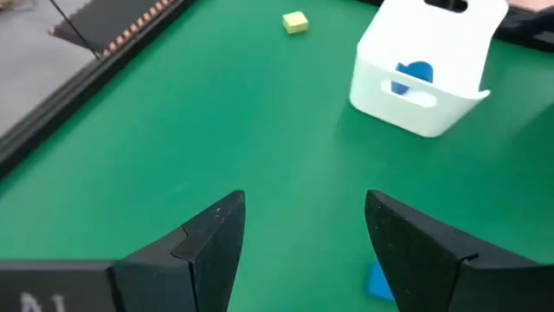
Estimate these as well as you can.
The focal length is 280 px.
Suppose a laser rangefinder on the camera measures both. Which reflection returns sooner, the small tan block at (295, 21) or the blue block at (377, 289)? The blue block.
If a level laser beam moves downward across the image from its top, which of the small tan block at (295, 21) or the blue block at (377, 289) does it cross first? The small tan block.
Pulling the blue block at (377, 289) toward the side edge of the photo it's farthest from: left or right? Left.
Would a student be correct in claiming the camera is closer to the blue block at (377, 289) than to the small tan block at (295, 21)? Yes.
In a right-to-left scan of the image, is the blue block at (377, 289) met after or before the midpoint? Before.
With y measured upward from the image's bottom edge, which of the small tan block at (295, 21) or the blue block at (377, 289) comes first when sorting by y descending? The small tan block.
